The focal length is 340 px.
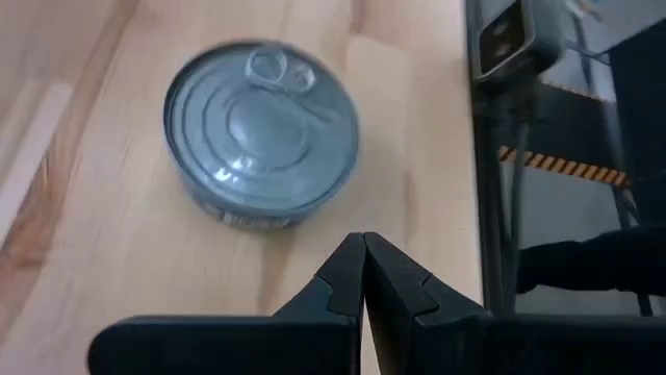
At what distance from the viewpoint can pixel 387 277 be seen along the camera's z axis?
7.4cm

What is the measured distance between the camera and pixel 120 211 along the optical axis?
0.488ft

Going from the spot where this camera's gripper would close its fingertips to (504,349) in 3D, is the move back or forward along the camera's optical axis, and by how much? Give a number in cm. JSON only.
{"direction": "back", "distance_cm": 7.4}

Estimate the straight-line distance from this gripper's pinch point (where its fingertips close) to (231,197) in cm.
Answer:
6.1

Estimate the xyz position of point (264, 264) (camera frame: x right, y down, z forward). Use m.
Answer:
(-0.034, 0.035, 0.162)

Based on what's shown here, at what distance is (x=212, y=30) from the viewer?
7.58 inches

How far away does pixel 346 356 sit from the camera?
0.036m

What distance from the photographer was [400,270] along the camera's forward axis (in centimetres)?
7.7

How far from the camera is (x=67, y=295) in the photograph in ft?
0.438

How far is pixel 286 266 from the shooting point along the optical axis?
16.4 cm

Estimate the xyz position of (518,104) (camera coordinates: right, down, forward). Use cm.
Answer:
(11.5, -5.4, 21.0)

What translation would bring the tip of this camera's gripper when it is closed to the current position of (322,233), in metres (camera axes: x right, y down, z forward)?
(-0.017, 0.003, 0.066)

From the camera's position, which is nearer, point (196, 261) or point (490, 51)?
point (196, 261)

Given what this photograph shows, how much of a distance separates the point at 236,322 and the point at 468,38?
0.285m

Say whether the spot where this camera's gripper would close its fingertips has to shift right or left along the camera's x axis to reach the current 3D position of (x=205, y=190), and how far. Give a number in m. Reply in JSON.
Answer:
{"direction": "left", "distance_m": 0.062}

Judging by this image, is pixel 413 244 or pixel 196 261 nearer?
pixel 196 261

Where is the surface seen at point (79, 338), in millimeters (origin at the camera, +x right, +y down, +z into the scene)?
(-100, 58, 131)

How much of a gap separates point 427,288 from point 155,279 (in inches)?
4.91

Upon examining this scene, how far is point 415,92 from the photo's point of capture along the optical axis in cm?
22.7

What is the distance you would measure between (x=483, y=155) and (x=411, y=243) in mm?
85

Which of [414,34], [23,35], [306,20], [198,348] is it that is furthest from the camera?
[414,34]

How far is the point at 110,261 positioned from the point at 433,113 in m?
0.199

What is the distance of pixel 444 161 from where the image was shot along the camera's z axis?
215 mm

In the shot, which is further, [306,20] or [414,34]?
[414,34]

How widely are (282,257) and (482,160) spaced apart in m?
0.147

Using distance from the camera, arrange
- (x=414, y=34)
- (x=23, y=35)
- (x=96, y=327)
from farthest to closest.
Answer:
(x=414, y=34) > (x=23, y=35) > (x=96, y=327)
